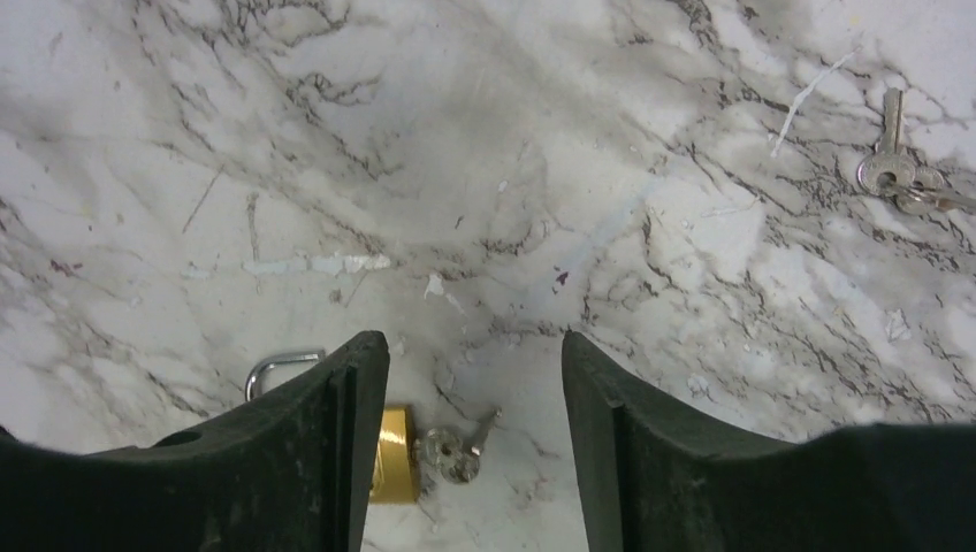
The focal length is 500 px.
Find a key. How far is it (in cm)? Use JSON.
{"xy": [885, 171], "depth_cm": 16.2}
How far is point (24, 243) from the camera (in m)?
0.20
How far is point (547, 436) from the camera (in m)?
0.19
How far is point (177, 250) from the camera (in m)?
0.20
